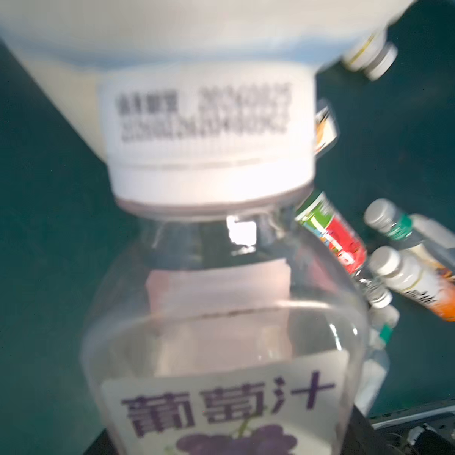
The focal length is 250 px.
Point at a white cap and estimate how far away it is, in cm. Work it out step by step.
Position in the image: (386, 258)
Opposite edges: (373, 272), (395, 250)
Size in the image = √((395 − 373)² + (272 − 250)²) = 31 px
Physical size ≈ 4.6 cm
Distance from the camera = focal length × physical size ÷ size in the image = 250 × 4.6 ÷ 31 = 37.1 cm
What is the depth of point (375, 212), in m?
0.39
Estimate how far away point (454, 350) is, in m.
0.49
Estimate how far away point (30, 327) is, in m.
0.28
